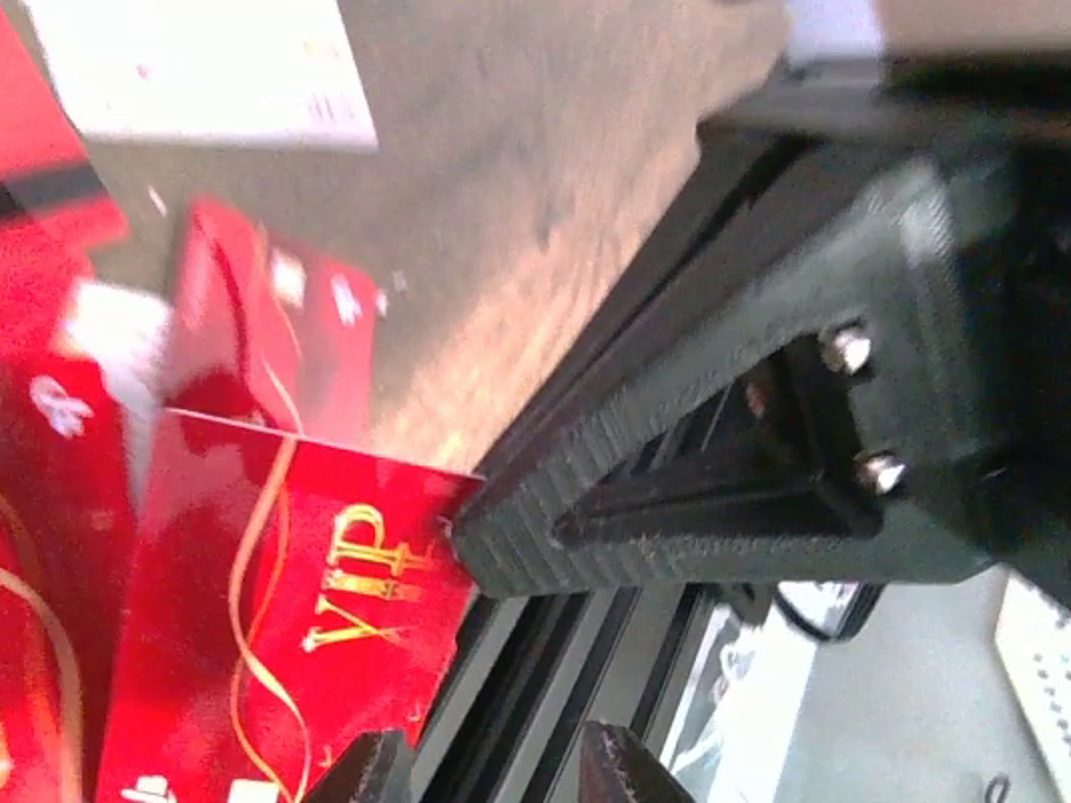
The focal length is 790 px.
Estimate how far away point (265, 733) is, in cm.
13.6
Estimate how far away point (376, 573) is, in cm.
12.8
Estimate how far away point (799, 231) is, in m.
0.096
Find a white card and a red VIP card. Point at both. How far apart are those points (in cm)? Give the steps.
White card: pixel (235, 71), depth ≈ 19.7 cm
Red VIP card: pixel (297, 591), depth ≈ 12.7 cm
Gap across the image ≈ 12.7 cm
Depth gap = 19.7 − 12.7 = 7.0 cm
Total distance = √(gap across the image² + depth gap²) = √(12.7² + 7.0²) = 14.5 cm
